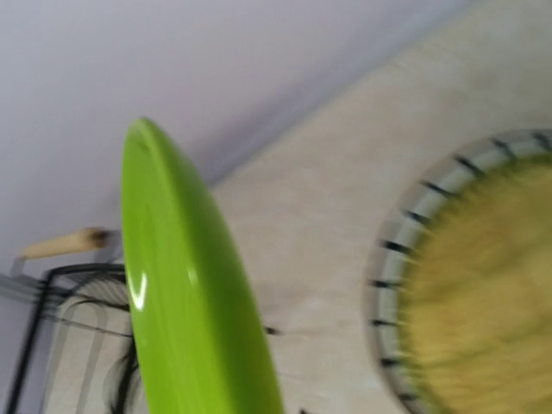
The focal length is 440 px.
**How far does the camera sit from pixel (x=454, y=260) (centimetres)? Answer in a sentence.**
The estimated depth of pixel (x=454, y=260) from the camera is 27.4 centimetres.

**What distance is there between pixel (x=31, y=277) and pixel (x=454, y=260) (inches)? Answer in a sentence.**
The 3D distance between pixel (x=31, y=277) and pixel (x=454, y=260) comes to 37.2 inches.

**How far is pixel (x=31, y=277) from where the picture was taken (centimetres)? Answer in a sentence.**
The estimated depth of pixel (x=31, y=277) from the camera is 92.7 centimetres.

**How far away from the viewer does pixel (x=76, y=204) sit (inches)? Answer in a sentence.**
The range from the camera to pixel (x=76, y=204) is 27.9 inches.

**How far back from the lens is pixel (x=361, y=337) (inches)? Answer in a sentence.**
From the lens, pixel (x=361, y=337) is about 13.5 inches away.

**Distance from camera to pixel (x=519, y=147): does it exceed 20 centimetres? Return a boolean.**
true

